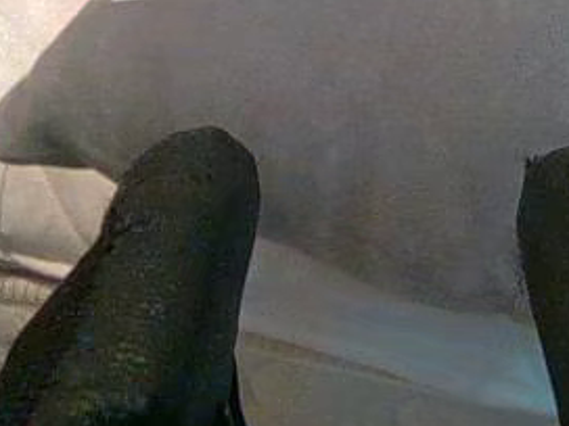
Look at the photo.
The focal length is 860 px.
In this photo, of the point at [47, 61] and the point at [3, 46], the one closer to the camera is the point at [47, 61].
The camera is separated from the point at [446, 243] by 21 centimeters.
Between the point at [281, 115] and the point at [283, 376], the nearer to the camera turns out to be the point at [281, 115].
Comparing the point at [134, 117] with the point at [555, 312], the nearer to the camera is the point at [555, 312].
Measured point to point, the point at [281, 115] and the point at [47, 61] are 10 centimeters apart.
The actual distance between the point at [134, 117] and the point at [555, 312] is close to 17 centimeters.
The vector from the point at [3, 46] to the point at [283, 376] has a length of 20 centimeters.
